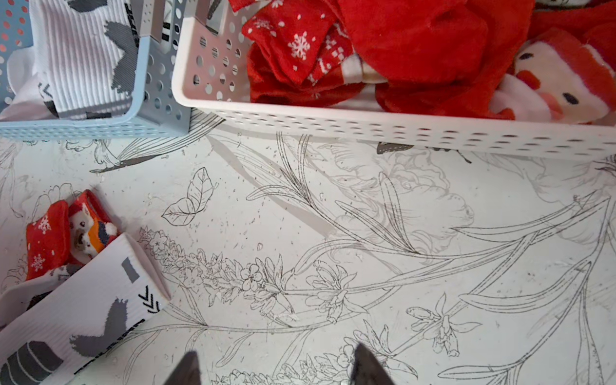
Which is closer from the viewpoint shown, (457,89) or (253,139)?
(457,89)

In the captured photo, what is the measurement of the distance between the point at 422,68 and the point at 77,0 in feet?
1.047

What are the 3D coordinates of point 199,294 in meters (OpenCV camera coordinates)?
(-0.104, 0.089, 0.302)

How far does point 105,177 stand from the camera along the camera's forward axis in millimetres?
351

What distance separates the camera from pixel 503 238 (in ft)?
0.801

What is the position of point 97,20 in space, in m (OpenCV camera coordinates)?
(-0.204, -0.155, 0.294)

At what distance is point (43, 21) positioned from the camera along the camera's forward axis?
0.284 m

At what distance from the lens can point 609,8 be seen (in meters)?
0.213

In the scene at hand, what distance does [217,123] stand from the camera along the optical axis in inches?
12.51

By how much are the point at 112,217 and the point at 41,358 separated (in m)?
0.141

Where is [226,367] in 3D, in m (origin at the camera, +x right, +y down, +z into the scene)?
(-0.073, 0.143, 0.287)

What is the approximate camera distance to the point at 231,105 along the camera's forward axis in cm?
21.7

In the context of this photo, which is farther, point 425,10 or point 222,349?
point 222,349

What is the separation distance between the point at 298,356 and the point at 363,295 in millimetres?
72

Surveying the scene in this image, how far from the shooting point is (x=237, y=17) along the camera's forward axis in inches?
11.05

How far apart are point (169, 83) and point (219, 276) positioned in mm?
169

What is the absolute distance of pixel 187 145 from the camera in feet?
1.064

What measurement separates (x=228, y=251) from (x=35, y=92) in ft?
0.875

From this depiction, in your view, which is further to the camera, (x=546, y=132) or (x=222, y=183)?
(x=222, y=183)

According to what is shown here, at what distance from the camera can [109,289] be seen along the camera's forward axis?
1.014ft

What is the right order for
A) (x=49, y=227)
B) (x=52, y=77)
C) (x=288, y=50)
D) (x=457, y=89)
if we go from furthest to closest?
(x=49, y=227) → (x=52, y=77) → (x=288, y=50) → (x=457, y=89)

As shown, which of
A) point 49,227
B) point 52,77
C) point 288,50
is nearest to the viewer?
point 288,50

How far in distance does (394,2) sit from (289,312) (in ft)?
0.736
